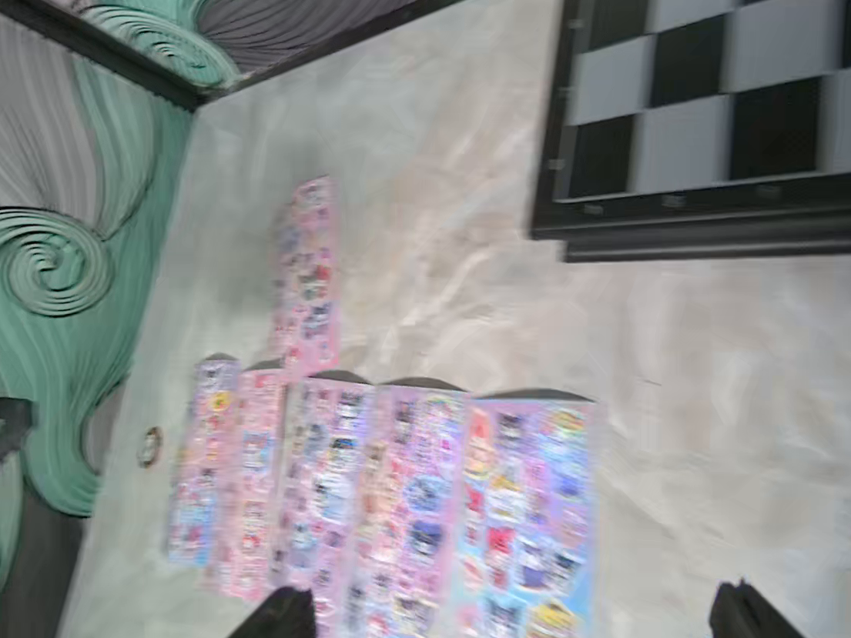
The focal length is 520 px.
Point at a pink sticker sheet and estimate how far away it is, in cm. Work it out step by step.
Position in the image: (306, 325)
Edges: (304, 183), (304, 376)
Span in the image = 376 - 183 = 193 px
Physical span ≈ 16.7 cm
Depth = focal length × physical span / span in the image = 520 × 16.7 / 193 = 45.0 cm
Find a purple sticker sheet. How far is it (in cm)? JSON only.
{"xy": [209, 446], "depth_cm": 48.2}
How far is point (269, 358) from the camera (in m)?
0.448
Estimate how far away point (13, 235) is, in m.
0.610
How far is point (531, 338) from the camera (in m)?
0.302
